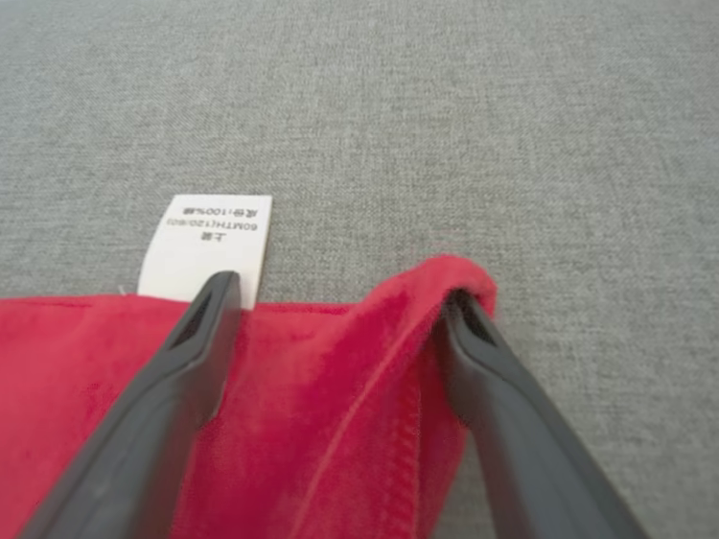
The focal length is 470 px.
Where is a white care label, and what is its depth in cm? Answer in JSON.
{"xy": [205, 246], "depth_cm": 11.8}
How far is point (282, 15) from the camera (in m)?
0.175
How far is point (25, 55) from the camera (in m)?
0.173
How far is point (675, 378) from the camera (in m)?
0.097
